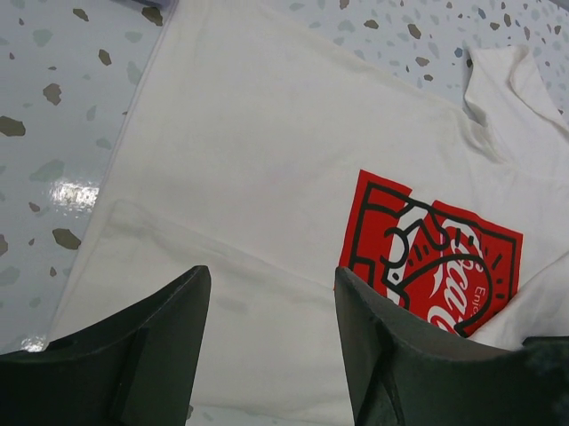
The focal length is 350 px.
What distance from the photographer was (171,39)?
30.4 cm

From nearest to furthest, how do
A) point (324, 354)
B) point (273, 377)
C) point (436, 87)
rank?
point (273, 377)
point (324, 354)
point (436, 87)

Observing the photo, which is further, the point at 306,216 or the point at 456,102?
the point at 456,102

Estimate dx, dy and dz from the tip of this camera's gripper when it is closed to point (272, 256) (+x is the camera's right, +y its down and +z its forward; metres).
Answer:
(-0.008, 0.012, 0.169)

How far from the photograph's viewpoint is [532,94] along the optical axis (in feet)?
1.587

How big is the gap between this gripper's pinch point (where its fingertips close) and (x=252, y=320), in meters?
0.172

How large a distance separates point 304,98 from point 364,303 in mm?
287

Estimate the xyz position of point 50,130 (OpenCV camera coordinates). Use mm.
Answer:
(-184, -65, 262)

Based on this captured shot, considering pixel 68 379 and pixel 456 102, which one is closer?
pixel 68 379

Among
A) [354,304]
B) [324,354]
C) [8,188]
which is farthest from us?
[324,354]

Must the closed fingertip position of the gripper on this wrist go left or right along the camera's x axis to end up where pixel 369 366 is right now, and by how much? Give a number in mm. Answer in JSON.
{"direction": "right", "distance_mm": 28}

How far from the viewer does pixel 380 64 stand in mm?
389

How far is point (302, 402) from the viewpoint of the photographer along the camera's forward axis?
0.313m

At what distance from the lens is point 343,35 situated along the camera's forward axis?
37.5 centimetres

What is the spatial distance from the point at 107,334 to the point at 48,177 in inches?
9.35

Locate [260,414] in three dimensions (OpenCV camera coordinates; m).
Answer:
(-0.025, 0.172, 0.298)

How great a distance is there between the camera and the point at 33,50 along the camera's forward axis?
0.867 ft

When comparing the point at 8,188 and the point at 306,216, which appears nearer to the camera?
the point at 8,188

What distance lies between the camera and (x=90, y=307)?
0.260 meters

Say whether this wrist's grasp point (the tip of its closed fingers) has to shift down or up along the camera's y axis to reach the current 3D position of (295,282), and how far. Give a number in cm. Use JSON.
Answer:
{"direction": "down", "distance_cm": 3.8}

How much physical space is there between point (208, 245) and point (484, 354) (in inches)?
10.14

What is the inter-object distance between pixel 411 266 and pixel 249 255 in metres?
0.180

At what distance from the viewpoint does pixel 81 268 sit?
260 millimetres

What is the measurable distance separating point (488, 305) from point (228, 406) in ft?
1.040

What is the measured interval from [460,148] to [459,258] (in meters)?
0.134

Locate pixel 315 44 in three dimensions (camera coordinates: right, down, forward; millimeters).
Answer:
(26, -179, 359)

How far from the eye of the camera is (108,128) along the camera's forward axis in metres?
0.278
